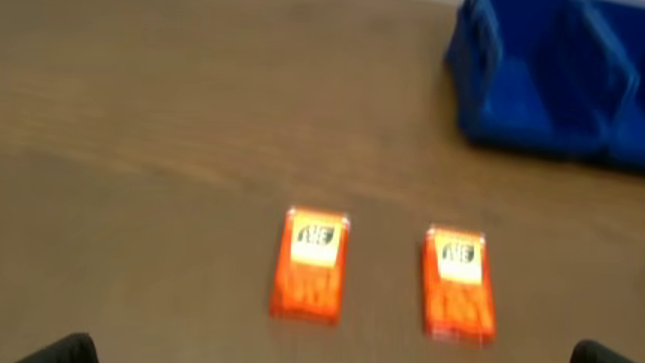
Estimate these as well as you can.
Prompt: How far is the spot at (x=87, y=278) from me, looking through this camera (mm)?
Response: 257

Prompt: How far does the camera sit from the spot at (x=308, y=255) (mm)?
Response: 276

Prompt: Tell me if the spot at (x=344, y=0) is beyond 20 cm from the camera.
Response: yes

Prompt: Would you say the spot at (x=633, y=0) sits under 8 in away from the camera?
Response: no

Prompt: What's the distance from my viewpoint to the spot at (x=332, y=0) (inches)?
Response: 20.4

